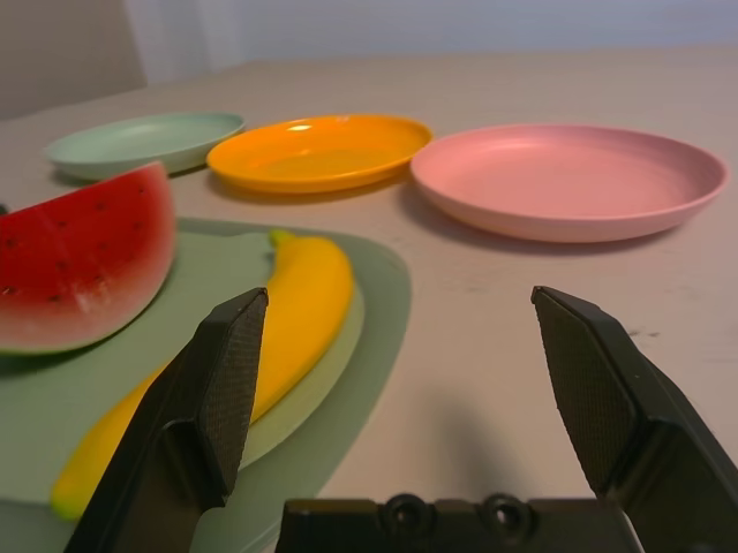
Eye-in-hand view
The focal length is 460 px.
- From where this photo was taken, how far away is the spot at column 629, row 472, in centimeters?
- The spot at column 629, row 472 lies at roughly 8.2 cm from the camera.
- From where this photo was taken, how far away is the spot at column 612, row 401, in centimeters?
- The spot at column 612, row 401 lies at roughly 8.5 cm from the camera.
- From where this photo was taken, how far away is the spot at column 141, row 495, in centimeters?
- The spot at column 141, row 495 lies at roughly 6.7 cm from the camera.
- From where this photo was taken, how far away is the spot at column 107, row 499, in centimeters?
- The spot at column 107, row 499 lies at roughly 6.4 cm from the camera.
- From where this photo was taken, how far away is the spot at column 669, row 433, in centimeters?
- The spot at column 669, row 433 lies at roughly 7.5 cm from the camera.
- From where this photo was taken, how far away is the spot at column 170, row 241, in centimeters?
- The spot at column 170, row 241 lies at roughly 24.3 cm from the camera.
